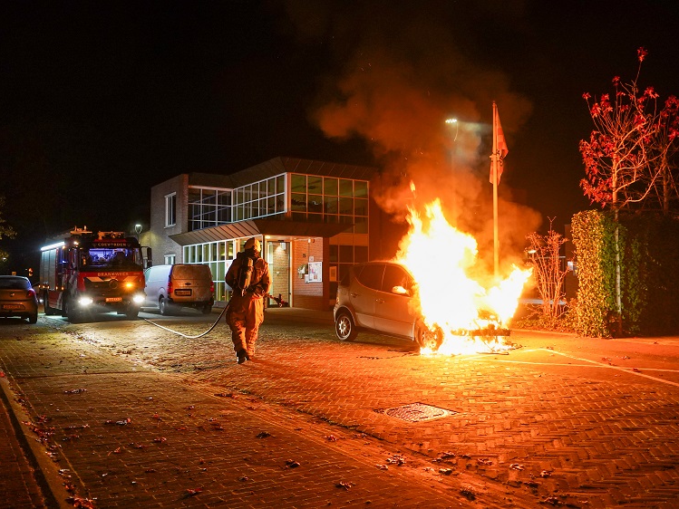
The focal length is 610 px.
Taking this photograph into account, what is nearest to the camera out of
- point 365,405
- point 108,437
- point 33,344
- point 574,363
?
point 108,437

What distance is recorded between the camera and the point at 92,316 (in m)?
22.1

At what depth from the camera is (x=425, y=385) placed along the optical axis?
903cm

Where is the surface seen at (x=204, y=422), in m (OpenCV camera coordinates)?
(-1.51, 1.88, 6.78)

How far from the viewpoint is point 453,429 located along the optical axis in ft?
21.8

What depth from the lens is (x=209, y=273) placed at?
999 inches

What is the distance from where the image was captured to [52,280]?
23664 mm

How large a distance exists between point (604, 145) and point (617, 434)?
47.3ft

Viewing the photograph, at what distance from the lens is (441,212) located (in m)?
14.8

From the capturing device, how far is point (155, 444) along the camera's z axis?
19.3ft

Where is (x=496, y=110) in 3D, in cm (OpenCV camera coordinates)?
(413, -382, 1632)

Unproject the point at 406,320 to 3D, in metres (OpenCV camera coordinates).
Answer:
(1.37, 1.35, 12.64)

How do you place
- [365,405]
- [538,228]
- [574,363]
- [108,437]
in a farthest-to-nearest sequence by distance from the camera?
[538,228] → [574,363] → [365,405] → [108,437]

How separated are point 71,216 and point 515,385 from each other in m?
48.7

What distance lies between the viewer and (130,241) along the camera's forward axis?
21.4 m

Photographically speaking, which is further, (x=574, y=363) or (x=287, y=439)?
(x=574, y=363)

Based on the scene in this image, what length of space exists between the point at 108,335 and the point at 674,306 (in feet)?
49.1

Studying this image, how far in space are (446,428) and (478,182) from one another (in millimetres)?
15226

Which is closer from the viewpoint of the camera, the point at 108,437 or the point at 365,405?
the point at 108,437

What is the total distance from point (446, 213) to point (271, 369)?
8.21m

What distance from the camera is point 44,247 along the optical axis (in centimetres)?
2510

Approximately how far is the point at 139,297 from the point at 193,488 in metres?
17.2

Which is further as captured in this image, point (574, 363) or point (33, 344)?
point (33, 344)
